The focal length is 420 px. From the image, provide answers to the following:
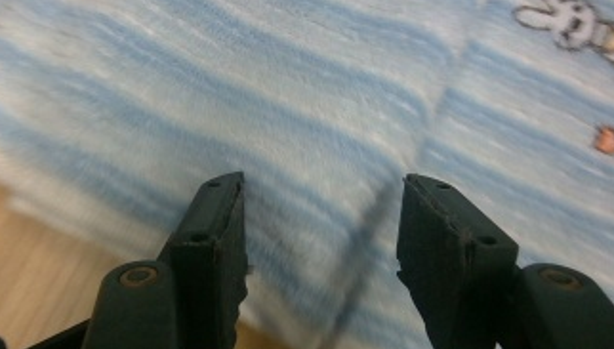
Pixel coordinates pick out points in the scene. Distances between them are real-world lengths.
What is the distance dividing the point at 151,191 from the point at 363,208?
2.66 inches

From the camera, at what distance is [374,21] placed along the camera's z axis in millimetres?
142

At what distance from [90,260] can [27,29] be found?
80 mm

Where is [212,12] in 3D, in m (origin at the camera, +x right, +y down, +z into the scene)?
(-0.032, -0.054, 0.140)

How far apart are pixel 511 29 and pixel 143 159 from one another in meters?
0.130

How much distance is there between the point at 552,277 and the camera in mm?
73

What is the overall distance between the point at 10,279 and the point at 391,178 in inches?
4.77

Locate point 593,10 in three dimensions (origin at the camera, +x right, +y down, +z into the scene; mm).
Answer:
(98, -56, 149)

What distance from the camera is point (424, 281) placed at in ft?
0.299

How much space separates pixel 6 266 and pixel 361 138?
116 mm

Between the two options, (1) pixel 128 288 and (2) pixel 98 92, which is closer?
(1) pixel 128 288

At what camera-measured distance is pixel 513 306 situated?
0.242ft

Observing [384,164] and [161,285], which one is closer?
[161,285]

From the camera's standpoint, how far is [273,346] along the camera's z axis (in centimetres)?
12.5

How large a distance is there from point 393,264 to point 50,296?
106 millimetres

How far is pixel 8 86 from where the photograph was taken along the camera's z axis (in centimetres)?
13.1

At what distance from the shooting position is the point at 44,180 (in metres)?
0.125

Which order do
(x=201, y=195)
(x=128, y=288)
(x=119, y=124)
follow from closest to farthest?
1. (x=128, y=288)
2. (x=201, y=195)
3. (x=119, y=124)

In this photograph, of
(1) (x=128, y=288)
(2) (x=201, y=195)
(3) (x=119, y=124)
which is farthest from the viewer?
(3) (x=119, y=124)

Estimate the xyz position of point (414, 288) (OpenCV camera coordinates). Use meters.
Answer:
(0.025, 0.027, 0.096)

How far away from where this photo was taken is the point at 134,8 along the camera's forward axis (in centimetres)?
13.8

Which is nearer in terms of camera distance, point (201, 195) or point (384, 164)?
point (201, 195)

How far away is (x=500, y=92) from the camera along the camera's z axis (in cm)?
14.1
